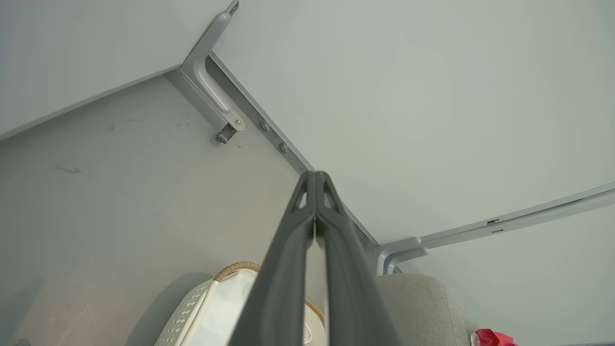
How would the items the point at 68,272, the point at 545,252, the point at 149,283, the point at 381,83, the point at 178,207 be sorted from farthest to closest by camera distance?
the point at 545,252 > the point at 381,83 > the point at 178,207 > the point at 149,283 > the point at 68,272

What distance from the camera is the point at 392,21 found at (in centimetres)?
50.1

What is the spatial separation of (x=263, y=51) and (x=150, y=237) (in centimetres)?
50.4

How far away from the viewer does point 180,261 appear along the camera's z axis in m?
0.451

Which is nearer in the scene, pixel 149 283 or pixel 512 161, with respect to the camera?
pixel 149 283

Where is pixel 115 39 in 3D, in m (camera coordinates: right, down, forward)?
(-0.258, -0.168, 0.298)

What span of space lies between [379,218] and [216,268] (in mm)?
587

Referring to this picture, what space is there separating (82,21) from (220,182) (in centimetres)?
41.1

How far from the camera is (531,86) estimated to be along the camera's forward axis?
502 mm

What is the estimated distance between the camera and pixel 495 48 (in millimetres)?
479

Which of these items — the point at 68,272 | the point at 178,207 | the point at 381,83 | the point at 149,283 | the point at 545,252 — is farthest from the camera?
the point at 545,252

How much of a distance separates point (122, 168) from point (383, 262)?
89.5cm

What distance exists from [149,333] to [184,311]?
0.101 metres

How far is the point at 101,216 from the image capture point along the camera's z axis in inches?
15.11

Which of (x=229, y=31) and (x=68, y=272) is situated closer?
(x=68, y=272)

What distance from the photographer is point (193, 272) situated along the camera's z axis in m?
0.458

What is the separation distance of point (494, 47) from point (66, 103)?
0.785m

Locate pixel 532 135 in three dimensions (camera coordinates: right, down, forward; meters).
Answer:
(0.561, -0.076, 0.565)

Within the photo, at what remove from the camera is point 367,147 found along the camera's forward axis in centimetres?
70.1

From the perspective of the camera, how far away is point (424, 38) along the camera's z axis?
0.504 meters

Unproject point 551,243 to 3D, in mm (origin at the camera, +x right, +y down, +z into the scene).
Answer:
(809, 261, 736)

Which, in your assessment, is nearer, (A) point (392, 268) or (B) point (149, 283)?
(B) point (149, 283)

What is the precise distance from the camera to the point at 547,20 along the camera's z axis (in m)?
0.424
